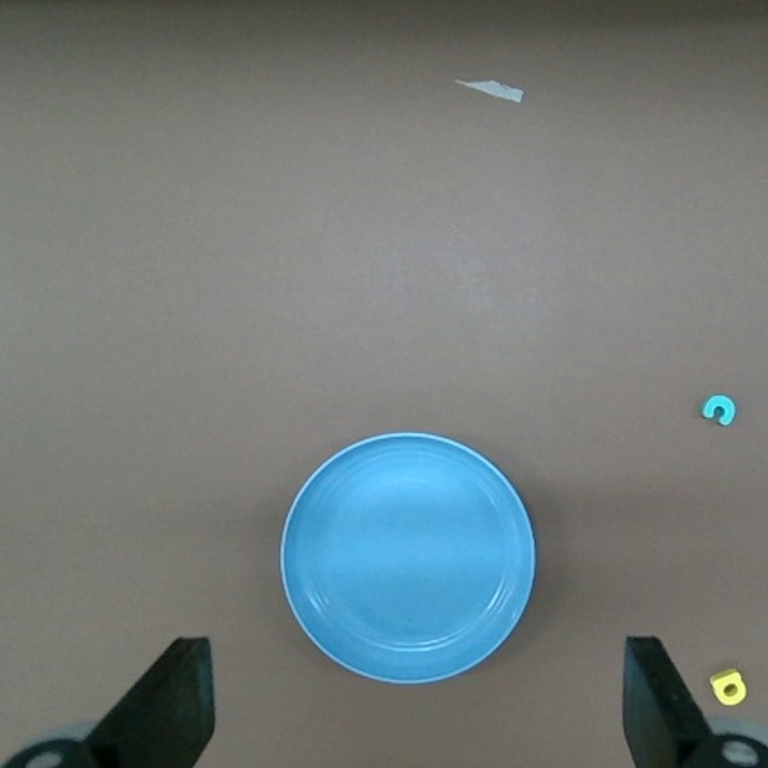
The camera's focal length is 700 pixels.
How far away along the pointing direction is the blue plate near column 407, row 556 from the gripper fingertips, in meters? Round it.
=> 0.39 m.
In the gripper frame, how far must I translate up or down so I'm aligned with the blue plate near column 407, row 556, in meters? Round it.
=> Down by 0.11 m.
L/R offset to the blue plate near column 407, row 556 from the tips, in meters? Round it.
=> Left by 0.04 m.
